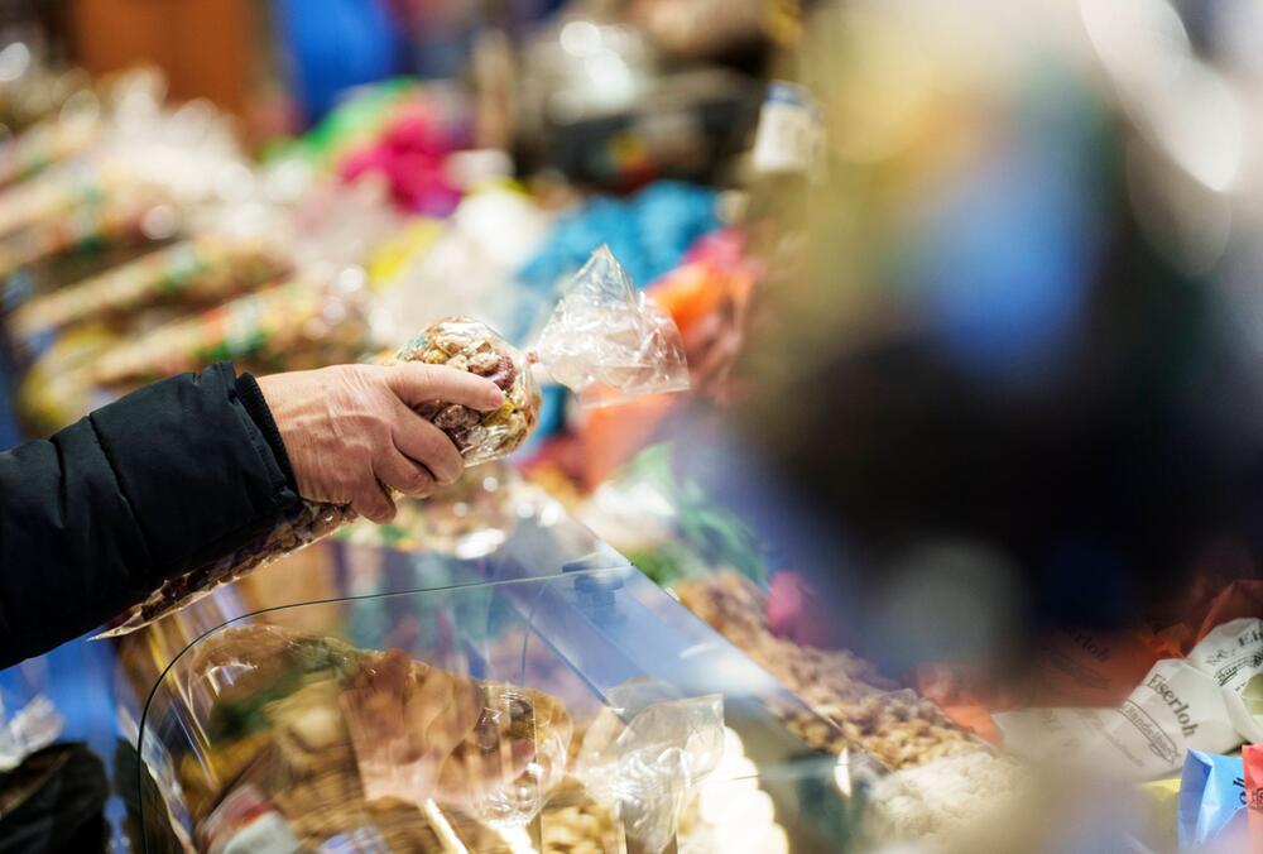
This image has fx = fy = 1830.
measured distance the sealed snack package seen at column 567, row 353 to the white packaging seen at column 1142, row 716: 0.378 metres.
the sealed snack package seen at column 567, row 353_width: 0.084 metres.
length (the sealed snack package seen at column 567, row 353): 0.375 metres.
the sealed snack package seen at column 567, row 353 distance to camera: 1.064 metres.
